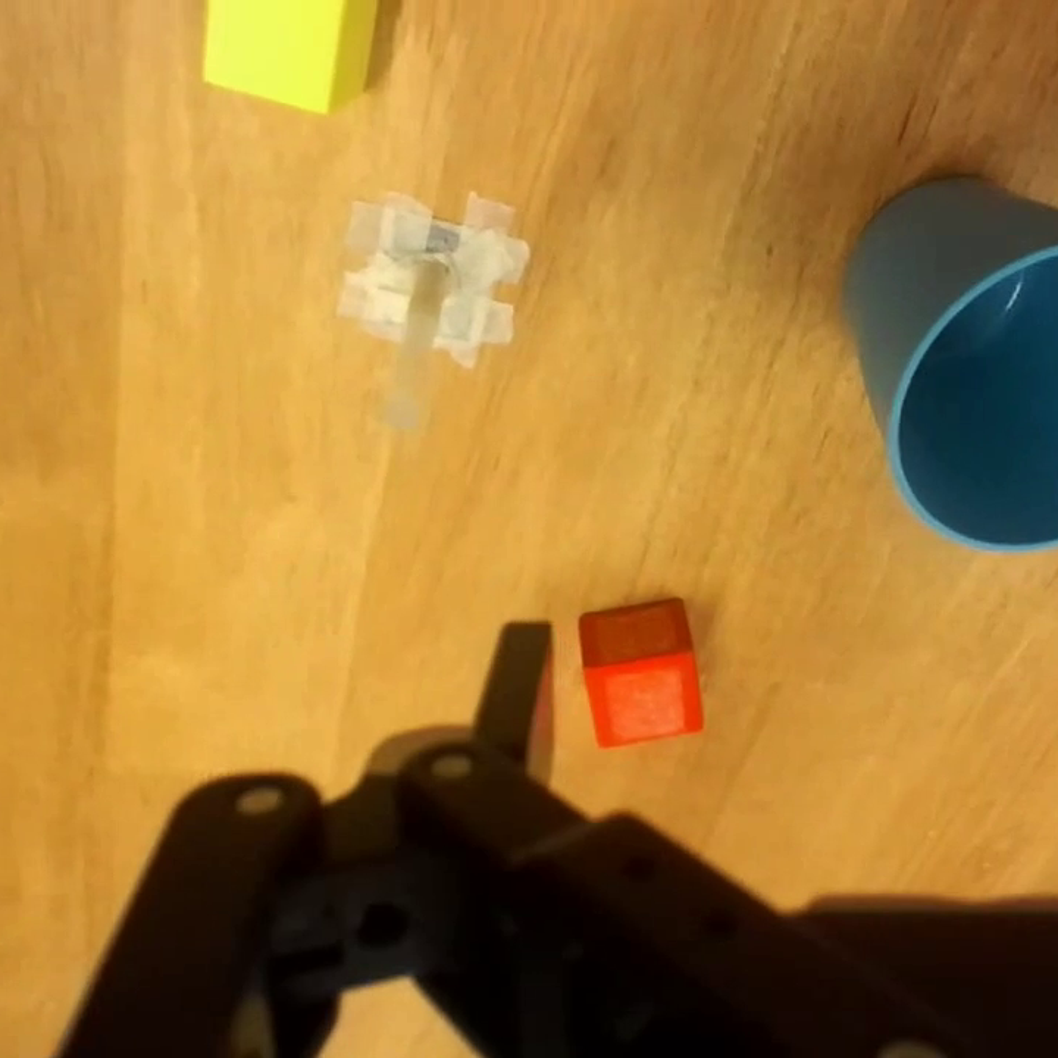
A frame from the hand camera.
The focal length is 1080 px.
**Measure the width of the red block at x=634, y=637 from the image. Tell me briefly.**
About 3.6 centimeters, judging by the image.

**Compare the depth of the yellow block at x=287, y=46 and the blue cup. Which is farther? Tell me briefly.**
The blue cup, it's more distant.

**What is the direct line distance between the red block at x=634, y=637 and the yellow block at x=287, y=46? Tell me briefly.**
About 19.8 centimeters.

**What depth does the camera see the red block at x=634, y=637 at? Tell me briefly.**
Estimated at 35.3 centimeters.

